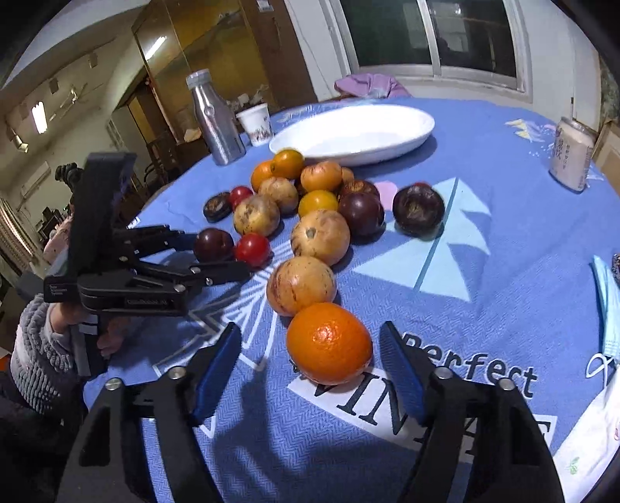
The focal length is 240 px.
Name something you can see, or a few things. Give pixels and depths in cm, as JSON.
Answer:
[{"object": "dish", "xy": [357, 134], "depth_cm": 35.5}]

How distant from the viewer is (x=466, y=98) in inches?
34.30

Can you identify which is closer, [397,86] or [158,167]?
[397,86]

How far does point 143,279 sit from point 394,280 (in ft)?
0.566

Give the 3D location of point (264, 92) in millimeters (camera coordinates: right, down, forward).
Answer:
(-270, -980, 1090)

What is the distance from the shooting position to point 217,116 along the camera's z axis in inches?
14.83

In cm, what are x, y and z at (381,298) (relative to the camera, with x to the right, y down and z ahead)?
(4.7, 2.4, 15.5)

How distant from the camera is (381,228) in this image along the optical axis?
20.1 cm

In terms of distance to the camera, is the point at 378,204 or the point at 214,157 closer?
the point at 378,204

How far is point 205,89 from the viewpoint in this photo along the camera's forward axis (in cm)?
33.7

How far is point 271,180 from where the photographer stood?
233 mm

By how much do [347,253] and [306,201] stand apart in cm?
5.7

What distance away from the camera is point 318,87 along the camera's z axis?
1.282m

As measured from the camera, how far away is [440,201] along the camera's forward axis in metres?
0.162

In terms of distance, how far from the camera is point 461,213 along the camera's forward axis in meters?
0.186

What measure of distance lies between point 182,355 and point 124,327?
0.065 metres

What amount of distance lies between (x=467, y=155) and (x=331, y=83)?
55.94 inches
